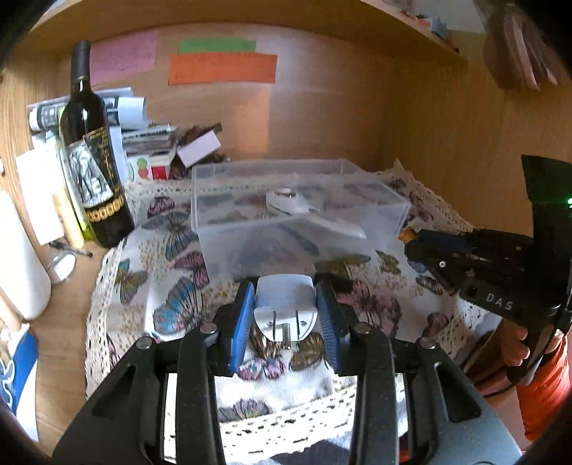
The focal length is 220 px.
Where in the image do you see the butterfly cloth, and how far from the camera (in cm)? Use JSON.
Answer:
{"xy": [172, 265], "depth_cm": 22.3}

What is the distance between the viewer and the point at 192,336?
0.07m

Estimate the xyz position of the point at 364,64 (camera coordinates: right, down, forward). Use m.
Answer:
(0.182, -0.388, 0.378)

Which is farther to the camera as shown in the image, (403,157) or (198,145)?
(403,157)

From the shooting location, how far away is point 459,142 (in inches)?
12.18

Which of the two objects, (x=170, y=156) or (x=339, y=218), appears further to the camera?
(x=170, y=156)

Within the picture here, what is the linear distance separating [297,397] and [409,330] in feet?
0.43

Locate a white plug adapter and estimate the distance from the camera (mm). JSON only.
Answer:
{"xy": [285, 308], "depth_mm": 104}

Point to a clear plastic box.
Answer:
[297,211]

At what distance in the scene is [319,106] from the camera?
1.381 feet

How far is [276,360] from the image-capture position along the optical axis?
0.16 m

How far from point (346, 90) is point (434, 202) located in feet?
1.04

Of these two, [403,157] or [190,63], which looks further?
[403,157]

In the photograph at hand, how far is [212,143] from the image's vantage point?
0.33 meters

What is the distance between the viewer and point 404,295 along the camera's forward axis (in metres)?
0.22

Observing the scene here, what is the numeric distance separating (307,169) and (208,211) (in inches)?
6.81

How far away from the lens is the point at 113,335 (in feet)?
0.45

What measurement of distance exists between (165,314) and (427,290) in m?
0.29

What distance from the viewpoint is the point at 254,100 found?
0.37 metres

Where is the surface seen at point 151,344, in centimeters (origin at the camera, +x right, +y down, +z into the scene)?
(-4.7, 4.0, 5.9)

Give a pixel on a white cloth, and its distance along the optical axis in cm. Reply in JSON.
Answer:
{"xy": [150, 272], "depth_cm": 21.1}
